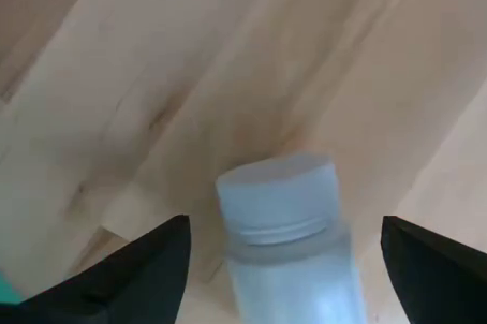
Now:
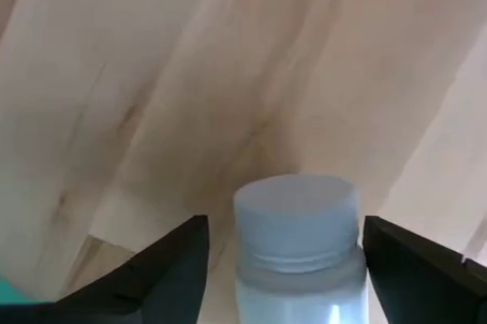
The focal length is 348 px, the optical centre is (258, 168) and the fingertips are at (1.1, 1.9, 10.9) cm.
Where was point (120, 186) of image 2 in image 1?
[137, 184]
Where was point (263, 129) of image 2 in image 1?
[282, 144]
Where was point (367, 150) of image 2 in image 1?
[374, 174]
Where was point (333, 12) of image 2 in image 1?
[358, 46]
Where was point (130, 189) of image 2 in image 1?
[147, 187]
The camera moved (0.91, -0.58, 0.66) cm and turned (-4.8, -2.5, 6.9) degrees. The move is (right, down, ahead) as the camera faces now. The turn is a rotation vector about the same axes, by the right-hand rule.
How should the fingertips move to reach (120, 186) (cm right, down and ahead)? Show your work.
In image 1: (137, 184)
Lens distortion: small
Without the rotation = (137, 184) rotated by (4.8, 2.5, -6.9) degrees = (155, 168)
Disparity in x = 155 - 120 = 35 px
Pixels from centre = 155 - 258 = -103 px
Depth = (focal length * move right - pixels from centre * move ahead) / disparity = (348 * 0.91 - (-103) * 0.66) / 35 = (316.68 - (-67.98)) / 35 = 384.66 / 35 = 11.0 cm
Right of the camera = (x - centre x) * depth / focal length = (120 - 258) * 11.0 / 348 = -4.4 cm
Down from the camera = (y - centre y) * depth / focal length = (186 - 168) * 11.0 / 348 = 0.6 cm
Offset = (right, down, depth) - fingertips = (-4.4, 0.6, 11.0) - (1.1, 1.9, 10.9) = (-5.5, -1.3, 0.1) cm
Would the fingertips close on that exact spot? no
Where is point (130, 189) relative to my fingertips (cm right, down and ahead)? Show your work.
In image 1: (147, 187)
Lens distortion: small
Without the rotation = (147, 187) rotated by (4.8, 2.5, -6.9) degrees = (165, 170)
Disparity in x = 165 - 130 = 35 px
Pixels from centre = 165 - 258 = -93 px
Depth = (focal length * move right - pixels from centre * move ahead) / disparity = (348 * 0.91 - (-93) * 0.66) / 35 = (316.68 - (-61.38)) / 35 = 378.06 / 35 = 10.8 cm
Right of the camera = (x - centre x) * depth / focal length = (130 - 258) * 10.8 / 348 = -4.0 cm
Down from the camera = (y - centre y) * depth / focal length = (189 - 168) * 10.8 / 348 = 0.7 cm
Offset = (right, down, depth) - fingertips = (-4.0, 0.7, 10.8) - (1.1, 1.9, 10.9) = (-5.1, -1.2, -0.1) cm
Would the fingertips close on that exact spot? no
